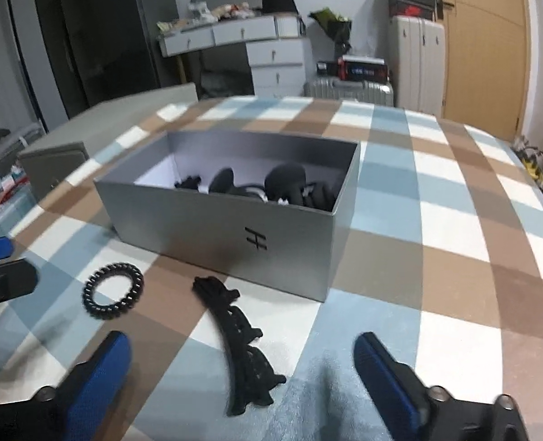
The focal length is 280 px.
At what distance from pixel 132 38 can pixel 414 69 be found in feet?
5.973

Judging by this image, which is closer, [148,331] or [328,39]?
[148,331]

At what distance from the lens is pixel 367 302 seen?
6.21 inches

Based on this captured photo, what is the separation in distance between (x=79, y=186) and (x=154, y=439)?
1.199 ft

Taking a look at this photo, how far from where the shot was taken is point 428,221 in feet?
0.704

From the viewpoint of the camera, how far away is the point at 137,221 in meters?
0.190

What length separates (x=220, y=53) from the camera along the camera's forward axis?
6.175 feet

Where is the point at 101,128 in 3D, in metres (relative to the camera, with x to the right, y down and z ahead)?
(-0.307, -0.183, 0.429)

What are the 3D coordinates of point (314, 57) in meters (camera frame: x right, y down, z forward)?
(0.328, -1.172, 1.741)

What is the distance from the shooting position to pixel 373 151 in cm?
32.6

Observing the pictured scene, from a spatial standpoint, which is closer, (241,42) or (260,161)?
(260,161)

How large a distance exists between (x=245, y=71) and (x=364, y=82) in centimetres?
105.0

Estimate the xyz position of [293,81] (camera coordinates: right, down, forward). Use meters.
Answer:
(0.149, -0.852, 1.550)

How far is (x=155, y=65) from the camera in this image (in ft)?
5.383

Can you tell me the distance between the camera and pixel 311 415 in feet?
0.352

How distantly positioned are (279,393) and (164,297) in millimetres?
99

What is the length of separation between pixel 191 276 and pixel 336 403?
4.93 inches

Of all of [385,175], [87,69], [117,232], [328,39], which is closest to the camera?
[117,232]

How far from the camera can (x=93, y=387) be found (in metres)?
0.065

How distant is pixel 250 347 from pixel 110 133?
0.473m

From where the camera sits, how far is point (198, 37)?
1468 millimetres

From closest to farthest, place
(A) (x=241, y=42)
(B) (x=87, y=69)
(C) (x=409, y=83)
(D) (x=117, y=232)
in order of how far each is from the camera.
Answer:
(D) (x=117, y=232) < (C) (x=409, y=83) < (A) (x=241, y=42) < (B) (x=87, y=69)

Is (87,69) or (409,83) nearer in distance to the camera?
(409,83)
